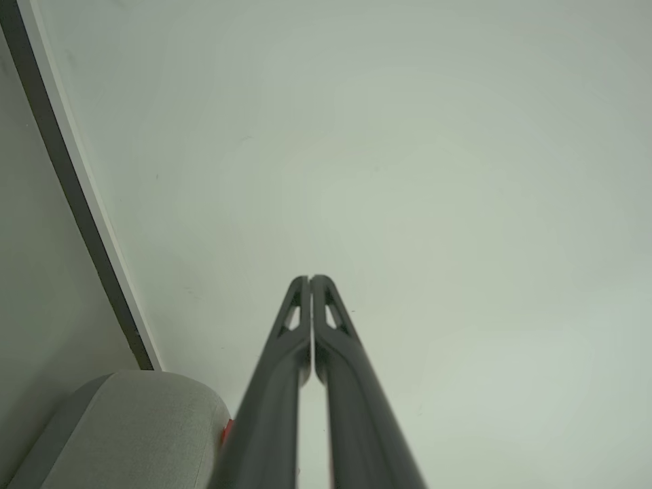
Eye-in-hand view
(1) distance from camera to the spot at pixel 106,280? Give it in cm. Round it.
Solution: Depth: 74 cm.
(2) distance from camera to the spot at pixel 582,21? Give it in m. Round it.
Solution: The camera is 0.52 m from the spot at pixel 582,21.
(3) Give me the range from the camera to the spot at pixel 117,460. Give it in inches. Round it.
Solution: Somewhere near 19 in.
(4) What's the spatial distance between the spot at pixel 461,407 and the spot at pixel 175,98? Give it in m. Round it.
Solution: 1.09 m or so.
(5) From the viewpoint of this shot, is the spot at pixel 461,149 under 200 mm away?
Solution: no
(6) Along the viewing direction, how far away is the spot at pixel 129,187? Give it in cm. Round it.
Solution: 64 cm or so.
